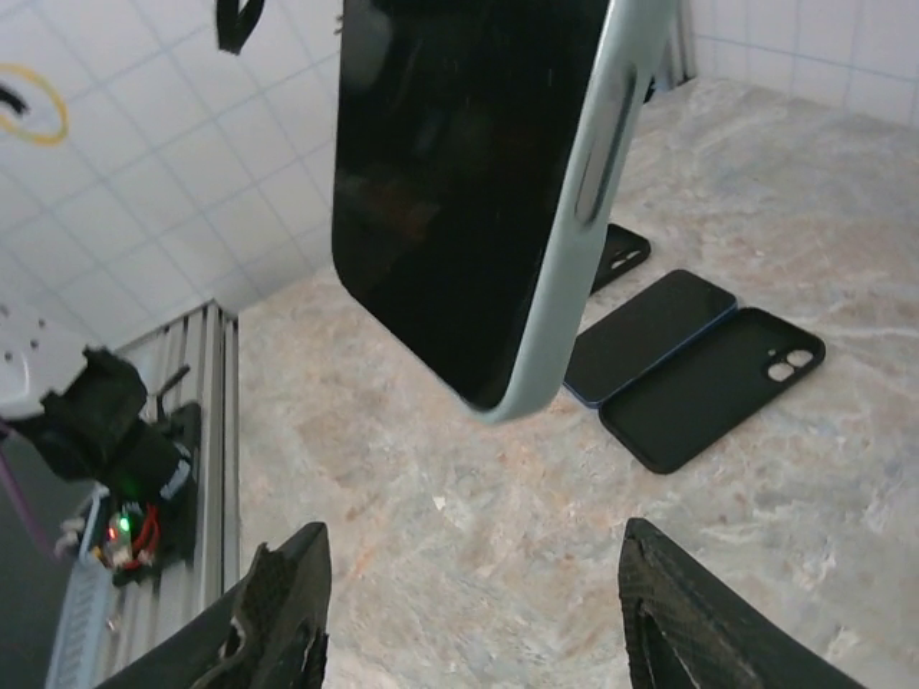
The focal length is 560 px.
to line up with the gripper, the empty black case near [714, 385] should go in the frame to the left.
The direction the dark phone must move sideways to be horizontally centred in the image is left.
